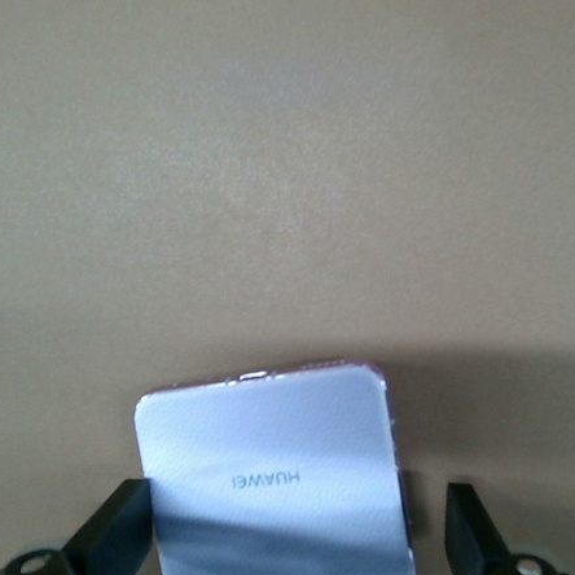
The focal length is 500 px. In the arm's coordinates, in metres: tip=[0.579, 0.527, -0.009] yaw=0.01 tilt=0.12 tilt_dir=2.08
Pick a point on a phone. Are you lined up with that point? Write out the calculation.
Phone: pixel (271, 466)
Spot straight below the gripper: (303, 495)
Gap right in the picture ≈ -0.006 m
Gap up in the picture ≈ 0.016 m
Picture right, in the arm's axes = (cos(yaw), sin(yaw)) = (cos(0.01), sin(0.01)) = (1.000, 0.010)
Picture up, in the arm's axes = (-sin(yaw), cos(yaw)) = (-0.010, 1.000)
Move = gap right × picture right + gap up × picture up = -0.006 × (1.000, 0.010) + 0.016 × (-0.010, 1.000) = (-0.006, 0.016) m
New position = tip + move = (0.579, 0.527) + (-0.006, 0.016) = (0.573, 0.543) m
Length of the move = √((-0.006)² + 0.016²) = 0.017 m
Lined up (within 0.02 m)? 0.017 < 0.02, so yes
